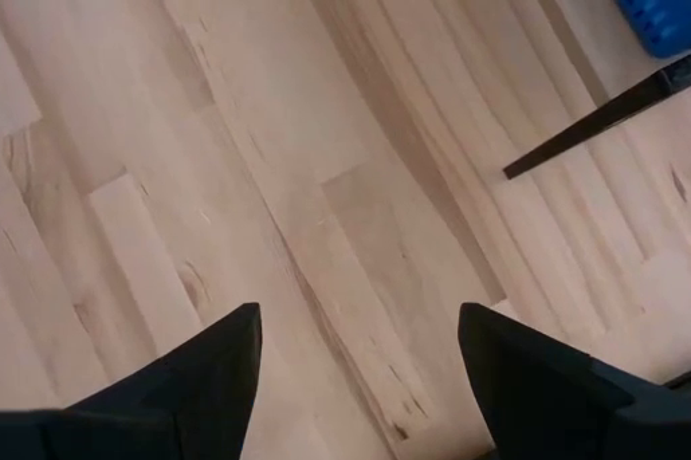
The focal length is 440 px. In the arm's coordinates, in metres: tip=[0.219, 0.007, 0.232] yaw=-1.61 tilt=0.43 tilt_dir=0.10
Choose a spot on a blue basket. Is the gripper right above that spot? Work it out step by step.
Blue basket: pixel (675, 24)
Going straight down, the gripper lands at: (358, 288)
Error right in the image ≈ 0.139 m
Error up in the image ≈ 0.122 m
Image right, in the arm's axes = (cos(yaw), sin(yaw)) = (cos(-1.61), sin(-1.61)) = (-0.039, -0.999)
Image up, in the arm's axes = (-sin(yaw), cos(yaw)) = (0.999, -0.039)
Move = error right · image right + error up · image up = 0.139 · (-0.039, -0.999) + 0.122 · (0.999, -0.039) = (0.116, -0.144) m
Target = tip + move = (0.219, 0.007) + (0.116, -0.144) = (0.335, -0.137) m
Distance to move = √(0.116² + (-0.144)²) = 0.185 m
Lined up (within 0.02 m)? 0.185 ≥ 0.02, so no
